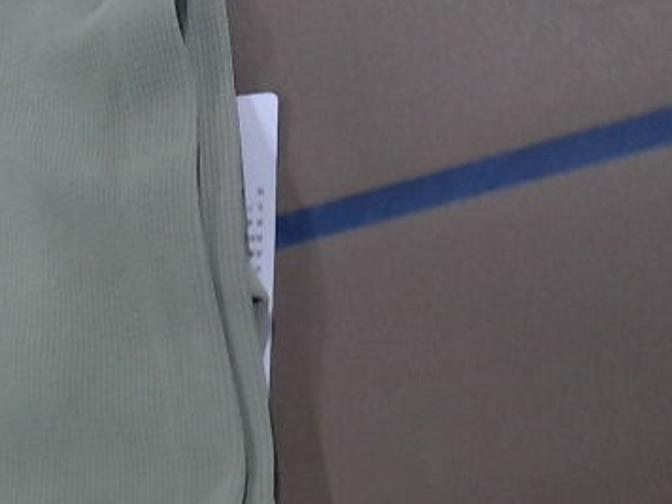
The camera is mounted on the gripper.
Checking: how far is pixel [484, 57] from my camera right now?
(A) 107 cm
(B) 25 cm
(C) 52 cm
(B)
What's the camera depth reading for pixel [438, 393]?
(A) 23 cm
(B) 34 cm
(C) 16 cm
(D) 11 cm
(A)
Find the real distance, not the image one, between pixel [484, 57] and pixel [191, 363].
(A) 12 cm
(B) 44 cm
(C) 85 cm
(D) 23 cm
(A)
